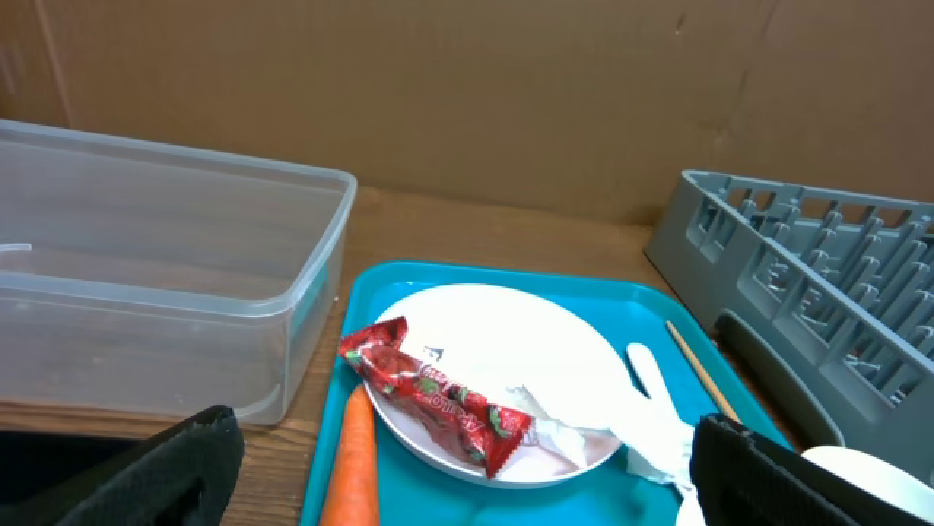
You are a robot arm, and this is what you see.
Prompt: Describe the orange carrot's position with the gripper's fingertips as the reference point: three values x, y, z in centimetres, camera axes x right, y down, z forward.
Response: [-5.3, 7.8, 12.4]

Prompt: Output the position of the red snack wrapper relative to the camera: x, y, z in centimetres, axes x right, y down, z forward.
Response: [0.3, 8.6, 24.7]

